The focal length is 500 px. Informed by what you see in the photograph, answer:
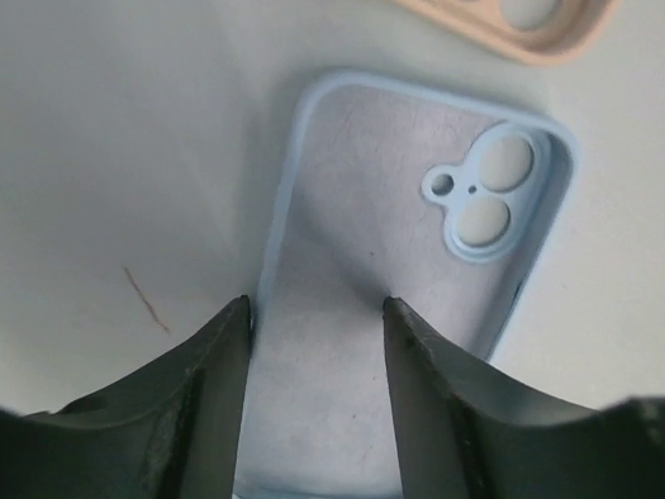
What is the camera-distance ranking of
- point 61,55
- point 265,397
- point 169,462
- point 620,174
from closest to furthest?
point 169,462
point 61,55
point 620,174
point 265,397

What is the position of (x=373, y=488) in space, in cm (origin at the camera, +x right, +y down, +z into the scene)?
(1.6, 9.2, 18.9)

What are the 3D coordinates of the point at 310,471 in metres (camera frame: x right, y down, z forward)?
(-0.008, 0.083, 0.183)

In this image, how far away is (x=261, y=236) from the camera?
0.459 ft

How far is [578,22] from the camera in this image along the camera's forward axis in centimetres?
12.2

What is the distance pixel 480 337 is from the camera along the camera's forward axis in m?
0.162

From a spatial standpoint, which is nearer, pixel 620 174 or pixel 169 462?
pixel 169 462

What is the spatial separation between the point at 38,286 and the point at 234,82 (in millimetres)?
84

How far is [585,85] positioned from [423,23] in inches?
1.88

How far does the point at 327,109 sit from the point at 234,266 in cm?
5.2

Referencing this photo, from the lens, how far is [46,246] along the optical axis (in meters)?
0.139

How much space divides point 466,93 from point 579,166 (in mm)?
40

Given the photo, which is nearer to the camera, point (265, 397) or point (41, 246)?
point (41, 246)

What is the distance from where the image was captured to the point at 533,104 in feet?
0.435

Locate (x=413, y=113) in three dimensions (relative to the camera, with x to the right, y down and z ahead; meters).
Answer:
(0.021, -0.035, 0.128)

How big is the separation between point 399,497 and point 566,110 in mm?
150

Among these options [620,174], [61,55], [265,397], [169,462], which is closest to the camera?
[169,462]

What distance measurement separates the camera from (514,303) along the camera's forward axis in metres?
0.156

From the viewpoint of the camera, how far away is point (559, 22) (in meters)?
0.121

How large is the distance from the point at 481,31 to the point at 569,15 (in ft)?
0.075

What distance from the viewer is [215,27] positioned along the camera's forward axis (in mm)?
118

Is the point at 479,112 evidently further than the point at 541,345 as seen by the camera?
No

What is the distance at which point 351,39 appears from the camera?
0.121m
